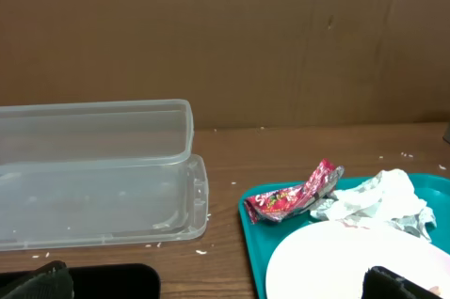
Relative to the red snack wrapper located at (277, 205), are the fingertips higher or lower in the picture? The fingertips are lower in the picture.
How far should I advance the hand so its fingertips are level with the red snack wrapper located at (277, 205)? Looks like 0.238 m.
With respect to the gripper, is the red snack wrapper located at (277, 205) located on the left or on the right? I'm going with right.
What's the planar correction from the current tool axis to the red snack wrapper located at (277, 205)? It's 0.070 m right and 0.125 m down.
